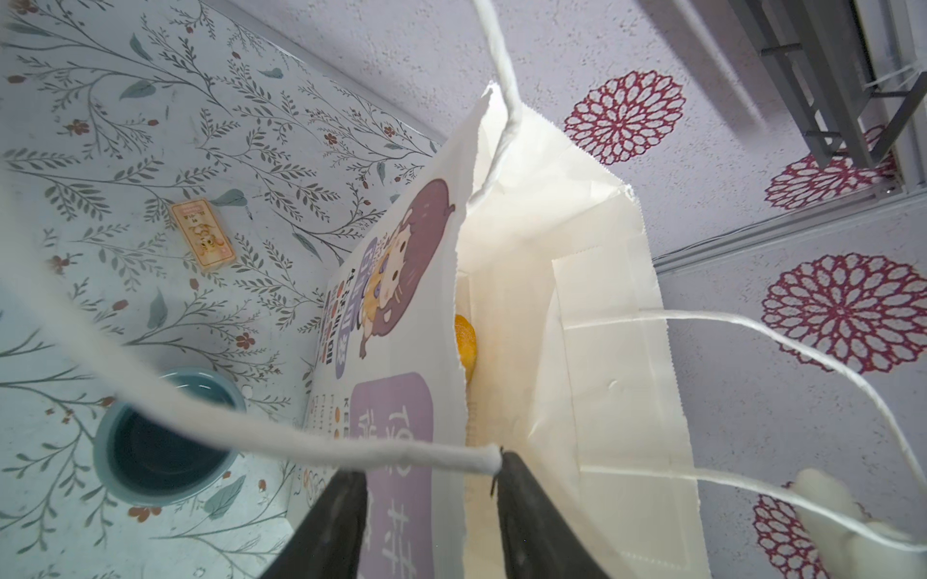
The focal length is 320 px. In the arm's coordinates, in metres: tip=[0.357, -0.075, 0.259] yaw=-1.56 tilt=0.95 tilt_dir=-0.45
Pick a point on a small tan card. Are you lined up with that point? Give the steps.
Small tan card: pixel (203, 235)
Going straight down, the gripper lands at: (433, 473)
Gap right in the picture ≈ -0.092 m
Gap up in the picture ≈ 0.157 m
Picture right, in the arm's axes = (cos(yaw), sin(yaw)) = (cos(-1.56), sin(-1.56)) = (0.011, -1.000)
Picture up, in the arm's axes = (-sin(yaw), cos(yaw)) = (1.000, 0.011)
Move = gap right × picture right + gap up × picture up = -0.092 × (0.011, -1.000) + 0.157 × (1.000, 0.011) = (0.156, 0.094) m
Target = tip + move = (0.357, -0.075) + (0.156, 0.094) = (0.513, 0.019) m
Distance to move = √(0.156² + 0.094²) = 0.182 m
Lined up (within 0.02 m)? 0.182 ≥ 0.02, so no
